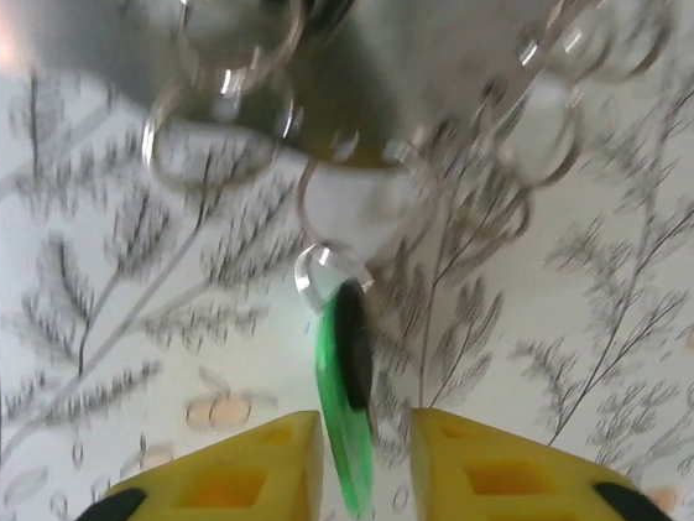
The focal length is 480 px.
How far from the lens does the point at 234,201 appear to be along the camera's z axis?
83mm

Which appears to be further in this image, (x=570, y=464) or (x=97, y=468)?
(x=97, y=468)

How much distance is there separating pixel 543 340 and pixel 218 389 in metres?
0.079

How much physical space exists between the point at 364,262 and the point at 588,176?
0.050 metres

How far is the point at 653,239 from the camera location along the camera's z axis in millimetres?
112

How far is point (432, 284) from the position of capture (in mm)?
102

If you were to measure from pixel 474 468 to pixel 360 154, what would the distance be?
53mm

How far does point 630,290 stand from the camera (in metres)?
0.120

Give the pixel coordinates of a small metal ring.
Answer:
(330,274)

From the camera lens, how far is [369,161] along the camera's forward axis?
8.5 centimetres

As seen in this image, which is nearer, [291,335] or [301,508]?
[301,508]

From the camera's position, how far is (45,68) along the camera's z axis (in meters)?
0.066

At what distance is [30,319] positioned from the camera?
8.4cm

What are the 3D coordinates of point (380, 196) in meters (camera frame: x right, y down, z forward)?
(0.006, -0.012, 0.089)

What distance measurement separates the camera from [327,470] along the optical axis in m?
0.125

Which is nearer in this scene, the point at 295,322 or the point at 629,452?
the point at 295,322

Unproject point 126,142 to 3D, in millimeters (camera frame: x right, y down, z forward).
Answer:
(-33, -18, 74)

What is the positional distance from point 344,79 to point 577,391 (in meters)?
0.110
